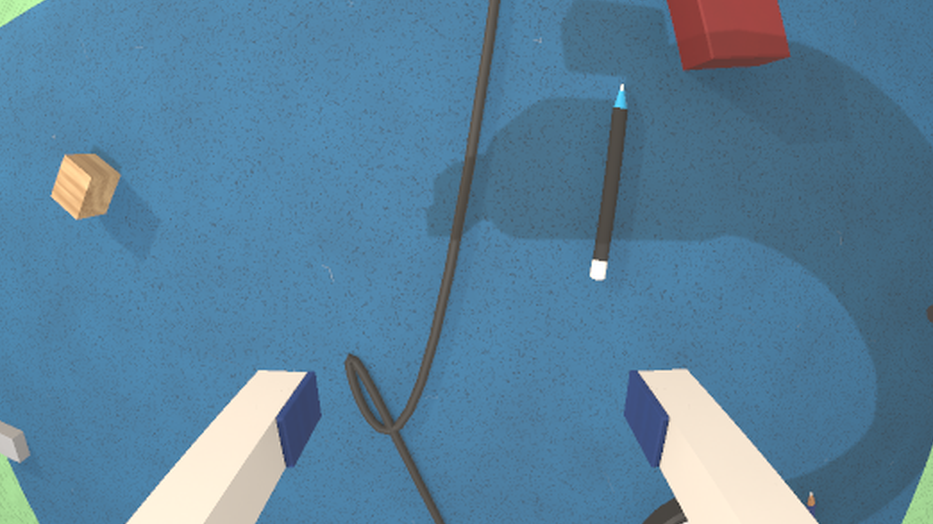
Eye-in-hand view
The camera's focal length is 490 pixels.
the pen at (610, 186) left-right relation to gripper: right
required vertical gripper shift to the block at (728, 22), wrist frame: up by 0.134 m
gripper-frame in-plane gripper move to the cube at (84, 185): left by 0.232 m; up by 0.056 m
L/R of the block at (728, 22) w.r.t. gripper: right
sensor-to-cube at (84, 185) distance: 0.227 m
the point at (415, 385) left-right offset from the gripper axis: left by 0.033 m
